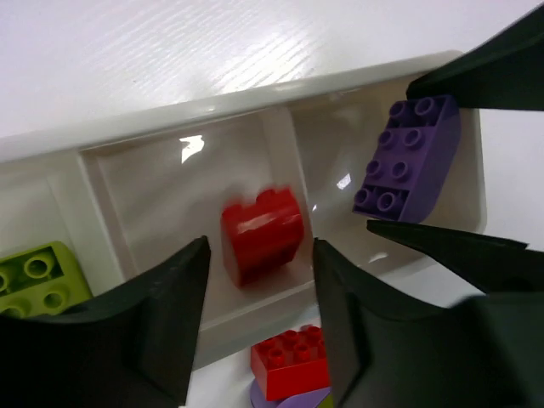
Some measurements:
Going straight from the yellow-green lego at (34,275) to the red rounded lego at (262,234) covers 9.7 cm.
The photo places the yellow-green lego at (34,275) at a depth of 13.7 cm.
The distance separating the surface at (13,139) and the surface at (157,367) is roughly 12.7 cm.
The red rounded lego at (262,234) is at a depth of 14.9 cm.
